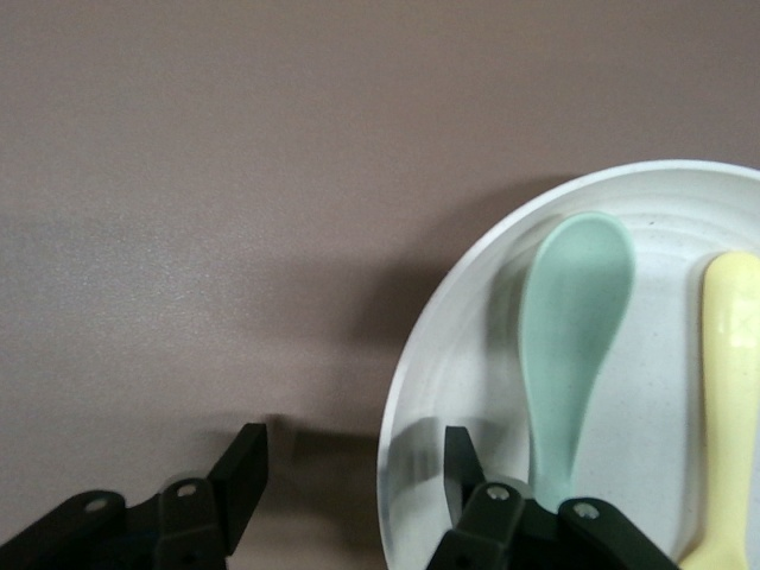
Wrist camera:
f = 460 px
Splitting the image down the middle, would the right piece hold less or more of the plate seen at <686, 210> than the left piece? more
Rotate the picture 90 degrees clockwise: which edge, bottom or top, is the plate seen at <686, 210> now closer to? bottom
